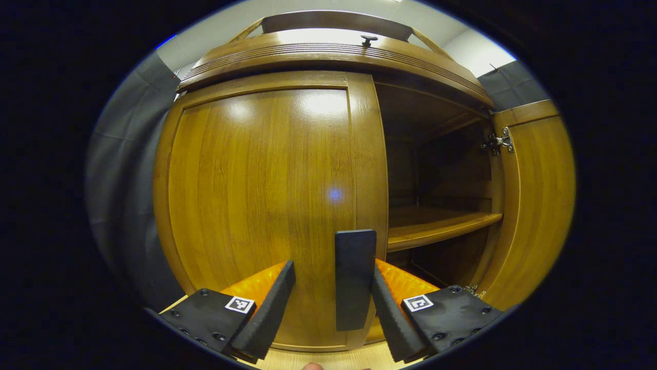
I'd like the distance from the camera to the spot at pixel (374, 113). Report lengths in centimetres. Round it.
15

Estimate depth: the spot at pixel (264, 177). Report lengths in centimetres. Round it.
14

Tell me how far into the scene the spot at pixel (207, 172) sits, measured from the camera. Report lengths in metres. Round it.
0.13

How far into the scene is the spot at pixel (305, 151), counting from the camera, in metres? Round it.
0.14

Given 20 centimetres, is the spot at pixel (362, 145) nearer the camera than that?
Yes.

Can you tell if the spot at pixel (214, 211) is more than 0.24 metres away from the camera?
No.

